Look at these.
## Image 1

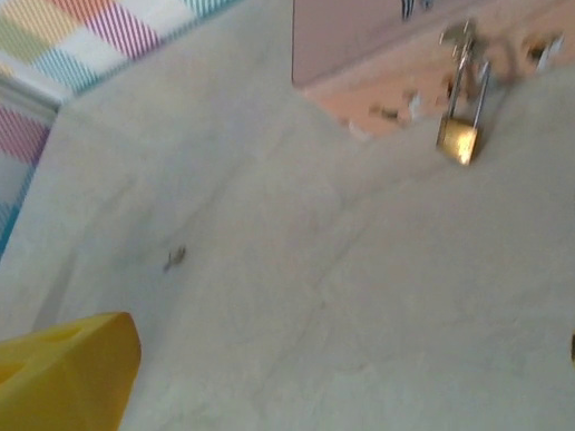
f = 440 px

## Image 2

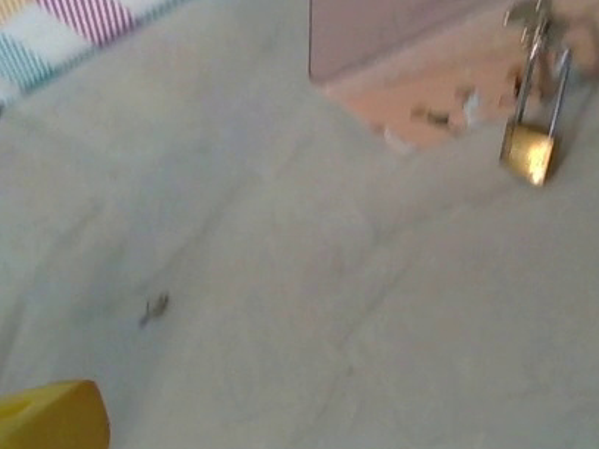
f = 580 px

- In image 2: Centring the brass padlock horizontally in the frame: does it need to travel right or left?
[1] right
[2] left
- [2]
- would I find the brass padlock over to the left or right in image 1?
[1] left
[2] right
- [2]
